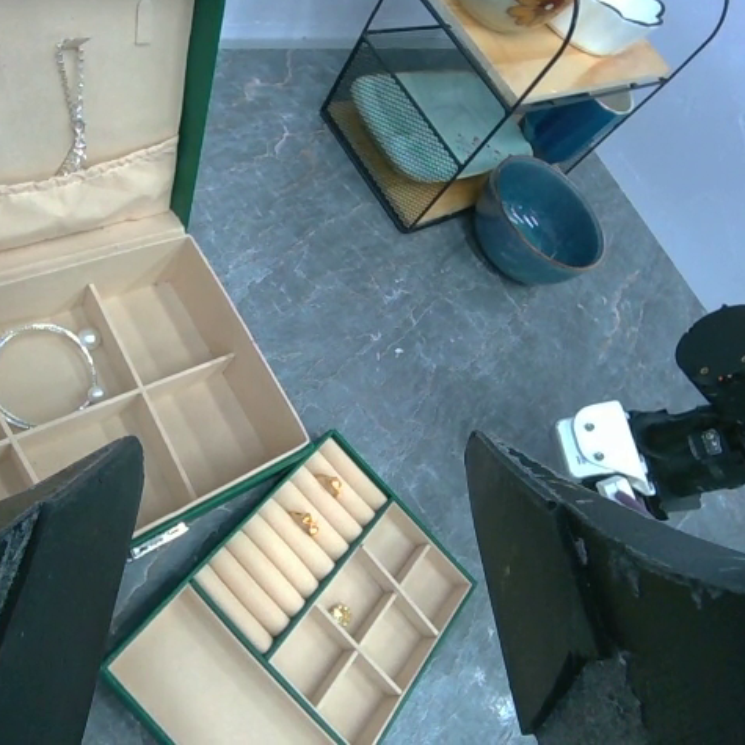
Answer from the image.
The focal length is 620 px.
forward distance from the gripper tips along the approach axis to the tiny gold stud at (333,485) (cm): 12.9
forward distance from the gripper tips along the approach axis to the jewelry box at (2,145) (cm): 20.9
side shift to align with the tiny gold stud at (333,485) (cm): right: 1.9
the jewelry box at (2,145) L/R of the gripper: left
